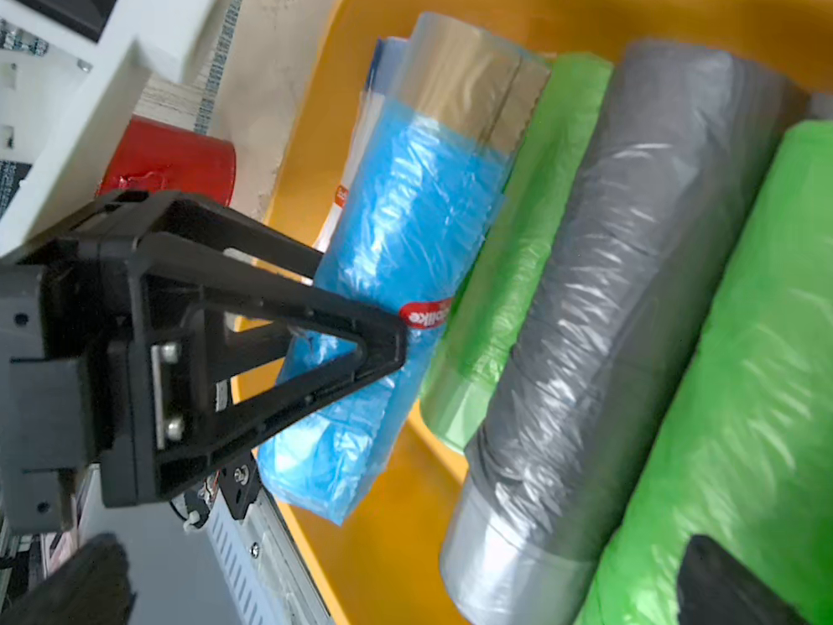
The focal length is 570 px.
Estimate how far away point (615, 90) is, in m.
0.15
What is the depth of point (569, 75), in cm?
21.0
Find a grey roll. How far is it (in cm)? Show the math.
Pixel: (699, 112)
Opposite edges: (469, 621), (727, 53)
Apparent size = √((727 − 469)² + (621 − 53)²) = 624 px
Actual size ≈ 14.8 cm
Depth = focal length × actual size ÷ apparent size = 570 × 14.8 ÷ 624 = 13.5 cm
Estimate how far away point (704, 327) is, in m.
0.13
